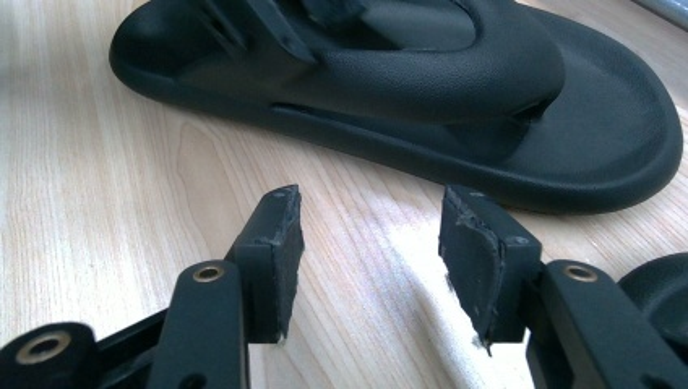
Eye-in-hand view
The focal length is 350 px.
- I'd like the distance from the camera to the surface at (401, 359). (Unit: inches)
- 5.1 in
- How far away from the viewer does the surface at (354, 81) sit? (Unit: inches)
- 5.2 in
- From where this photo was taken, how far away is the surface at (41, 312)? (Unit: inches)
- 6.2 in
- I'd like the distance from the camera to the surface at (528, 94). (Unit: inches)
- 5.1 in
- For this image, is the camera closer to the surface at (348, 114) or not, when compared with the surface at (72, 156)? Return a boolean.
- True
